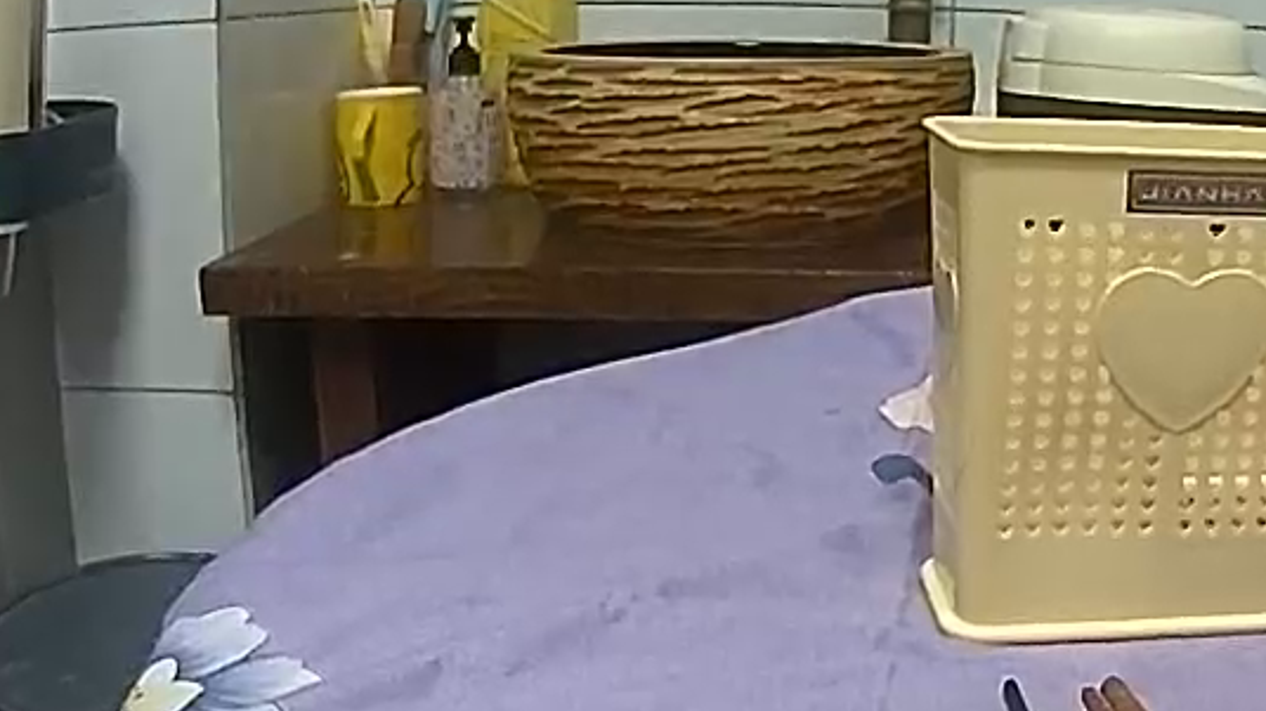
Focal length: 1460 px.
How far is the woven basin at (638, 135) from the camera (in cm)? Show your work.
Real span ~ 13.6 cm
Opposite edges: (740, 43), (740, 227)
Span in pixels = 227 - 43 = 184 px
Depth = focal length * real span / span in pixels = 1460 * 13.6 / 184 = 107.9 cm
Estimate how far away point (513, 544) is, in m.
0.51
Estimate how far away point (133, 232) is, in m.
1.08
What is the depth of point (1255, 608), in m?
0.45
